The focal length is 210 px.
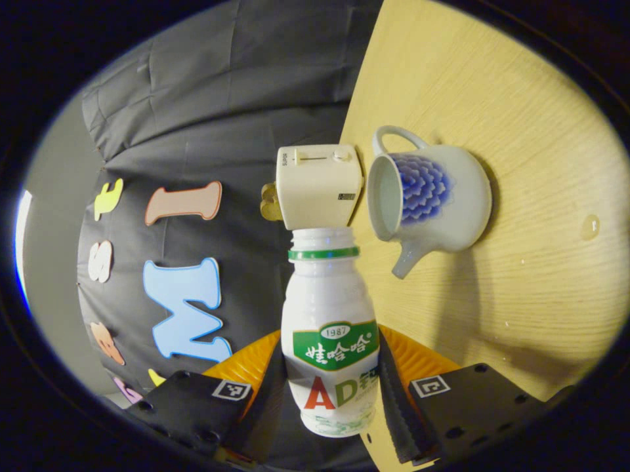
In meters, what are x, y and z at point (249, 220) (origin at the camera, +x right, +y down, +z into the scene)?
(-0.194, -0.052, 0.599)

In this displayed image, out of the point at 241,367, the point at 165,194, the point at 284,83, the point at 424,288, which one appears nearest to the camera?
the point at 241,367

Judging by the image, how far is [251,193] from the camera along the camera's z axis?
2.047ft

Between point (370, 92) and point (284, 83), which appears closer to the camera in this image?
point (370, 92)

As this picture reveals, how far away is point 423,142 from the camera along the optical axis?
141 mm

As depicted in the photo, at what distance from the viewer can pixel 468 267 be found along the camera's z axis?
0.427 ft

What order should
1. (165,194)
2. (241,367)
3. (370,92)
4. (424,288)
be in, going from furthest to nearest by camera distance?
1. (165,194)
2. (370,92)
3. (424,288)
4. (241,367)

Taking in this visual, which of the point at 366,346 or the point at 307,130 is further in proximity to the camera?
the point at 307,130

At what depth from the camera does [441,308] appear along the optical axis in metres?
0.16

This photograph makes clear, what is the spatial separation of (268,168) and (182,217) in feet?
1.11

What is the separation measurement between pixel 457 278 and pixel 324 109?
717 millimetres

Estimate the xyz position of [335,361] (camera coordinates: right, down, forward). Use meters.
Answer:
(0.009, 0.072, 0.088)

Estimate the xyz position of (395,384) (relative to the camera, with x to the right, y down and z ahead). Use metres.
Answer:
(0.036, 0.078, 0.068)

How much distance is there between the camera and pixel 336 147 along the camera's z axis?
1.295 feet

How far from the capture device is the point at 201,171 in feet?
2.08

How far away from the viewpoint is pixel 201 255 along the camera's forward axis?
557mm

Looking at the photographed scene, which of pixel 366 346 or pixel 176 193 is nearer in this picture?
pixel 366 346

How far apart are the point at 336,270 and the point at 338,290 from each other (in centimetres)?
1.2

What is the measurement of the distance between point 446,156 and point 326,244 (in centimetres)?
9.7

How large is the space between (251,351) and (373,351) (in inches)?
2.80

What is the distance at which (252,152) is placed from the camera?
0.66 m

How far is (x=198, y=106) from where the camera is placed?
517mm

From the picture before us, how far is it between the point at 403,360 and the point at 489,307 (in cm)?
7.8
